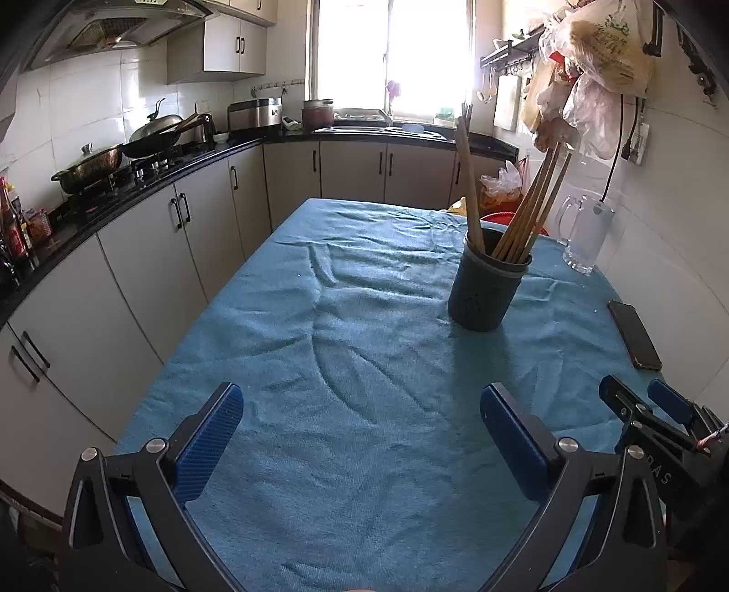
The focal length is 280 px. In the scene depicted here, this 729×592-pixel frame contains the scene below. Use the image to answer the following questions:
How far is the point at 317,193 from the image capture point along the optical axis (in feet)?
5.079

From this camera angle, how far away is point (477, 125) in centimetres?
150.1

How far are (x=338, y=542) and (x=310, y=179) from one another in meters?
1.641

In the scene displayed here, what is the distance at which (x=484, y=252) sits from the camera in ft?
0.992

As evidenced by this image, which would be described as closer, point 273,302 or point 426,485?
point 426,485

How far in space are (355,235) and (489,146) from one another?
53.14 inches

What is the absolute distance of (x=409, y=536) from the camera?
5.85 inches

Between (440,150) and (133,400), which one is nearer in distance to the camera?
(133,400)

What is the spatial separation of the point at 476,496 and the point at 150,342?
42.98 inches

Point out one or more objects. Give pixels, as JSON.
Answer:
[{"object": "window", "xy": [392, 55]}]

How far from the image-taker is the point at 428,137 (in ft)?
4.238

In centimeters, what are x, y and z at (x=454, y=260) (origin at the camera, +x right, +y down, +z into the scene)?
(15.1, -7.1, 44.0)

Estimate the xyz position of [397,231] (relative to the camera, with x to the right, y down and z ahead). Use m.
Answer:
(0.064, -0.133, 0.507)

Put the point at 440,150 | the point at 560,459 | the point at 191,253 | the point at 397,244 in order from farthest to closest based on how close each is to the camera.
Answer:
the point at 440,150, the point at 191,253, the point at 397,244, the point at 560,459

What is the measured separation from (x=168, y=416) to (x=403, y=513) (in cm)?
22.4

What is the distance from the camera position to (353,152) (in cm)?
135.7

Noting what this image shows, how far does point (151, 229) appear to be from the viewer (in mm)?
753

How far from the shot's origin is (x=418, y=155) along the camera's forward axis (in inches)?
51.72
